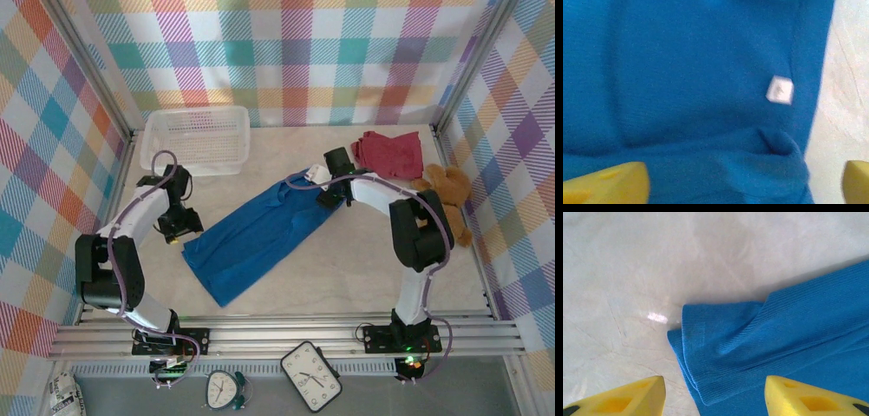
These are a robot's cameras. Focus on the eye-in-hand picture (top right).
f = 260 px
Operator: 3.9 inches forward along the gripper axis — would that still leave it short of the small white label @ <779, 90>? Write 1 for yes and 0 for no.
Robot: 0
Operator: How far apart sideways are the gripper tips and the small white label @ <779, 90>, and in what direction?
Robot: Looks like 0.8 inches to the right.
